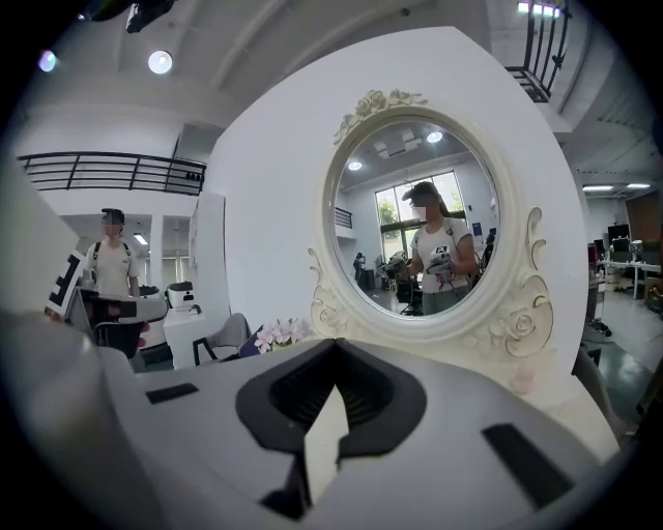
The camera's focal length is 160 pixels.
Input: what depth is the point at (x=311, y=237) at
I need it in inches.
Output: 22.3 in
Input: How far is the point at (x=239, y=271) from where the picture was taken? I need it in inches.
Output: 41.5 in
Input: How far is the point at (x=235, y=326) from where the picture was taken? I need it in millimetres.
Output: 1048 mm
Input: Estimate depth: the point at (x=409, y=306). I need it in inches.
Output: 14.6 in
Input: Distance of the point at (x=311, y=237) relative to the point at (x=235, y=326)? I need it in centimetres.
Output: 101.6 cm
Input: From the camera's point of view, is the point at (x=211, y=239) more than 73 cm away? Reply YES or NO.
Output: YES
